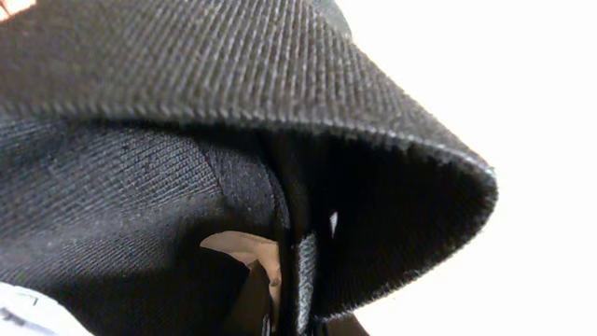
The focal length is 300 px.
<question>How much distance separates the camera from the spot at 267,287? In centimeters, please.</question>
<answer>around 7.4 centimeters</answer>
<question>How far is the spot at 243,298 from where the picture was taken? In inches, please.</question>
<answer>around 2.7 inches</answer>
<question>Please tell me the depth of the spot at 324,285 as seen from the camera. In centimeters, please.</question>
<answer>around 7.5 centimeters</answer>
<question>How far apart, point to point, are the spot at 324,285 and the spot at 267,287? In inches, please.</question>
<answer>around 0.6 inches</answer>
